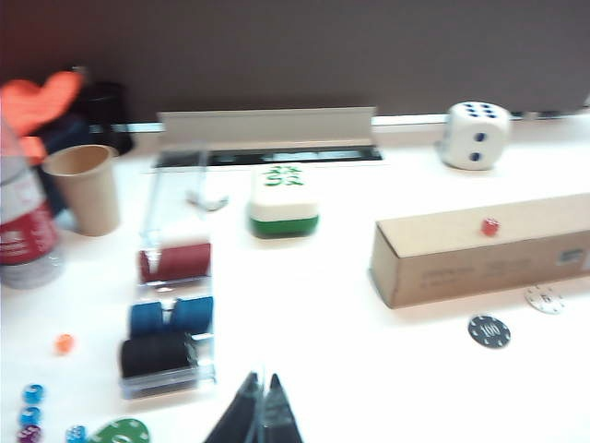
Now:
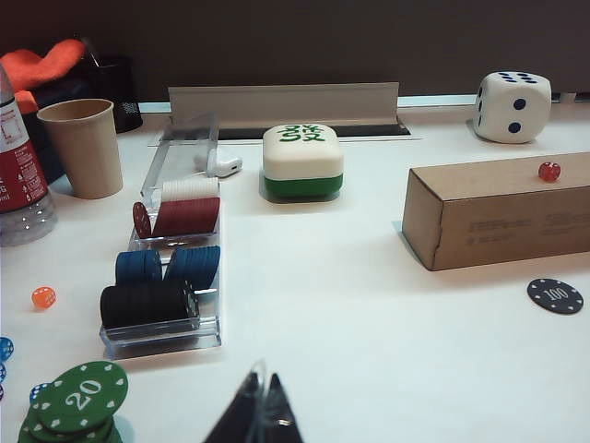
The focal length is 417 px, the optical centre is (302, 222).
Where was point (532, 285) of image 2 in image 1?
[472, 323]
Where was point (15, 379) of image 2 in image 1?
[52, 422]
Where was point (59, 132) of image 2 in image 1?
[65, 182]
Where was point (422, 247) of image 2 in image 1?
[385, 287]
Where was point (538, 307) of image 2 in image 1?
[475, 343]
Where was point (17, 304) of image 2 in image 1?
[43, 348]
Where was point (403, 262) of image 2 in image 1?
[369, 301]
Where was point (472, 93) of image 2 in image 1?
[442, 113]
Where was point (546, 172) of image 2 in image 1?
[486, 227]
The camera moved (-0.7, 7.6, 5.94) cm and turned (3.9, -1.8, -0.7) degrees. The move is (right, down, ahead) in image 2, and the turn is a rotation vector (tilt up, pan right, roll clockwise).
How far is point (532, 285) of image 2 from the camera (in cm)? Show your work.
Match in image 1: (472, 323)
Lens distortion: small
With the camera's turn undone = (472, 323) rotated by (-3.9, 1.8, 0.7) degrees = (490, 357)
Parallax in y = 357 − 285 = 72 px
Pixels from centre = 357 − 222 = 135 px
Depth = (focal length × move down − pixels from centre × move ahead) / parallax = (417 × 7.6 − 135 × 5.94) / 72 = (3169.2 − 801.9) / 72 = 2367.3 / 72 = 32.9 cm
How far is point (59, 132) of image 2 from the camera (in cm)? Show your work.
Match in image 1: (65, 182)
Lens distortion: small
With the camera's turn undone = (65, 182) rotated by (-3.9, 1.8, 0.7) degrees = (83, 208)
Parallax in y = 208 − 132 = 76 px
Pixels from centre = 208 − 222 = -14 px
Depth = (focal length × move down − pixels from centre × move ahead) / parallax = (417 × 7.6 − (-14) × 5.94) / 76 = (3169.2 − (-83.16)) / 76 = 3252.36 / 76 = 42.8 cm
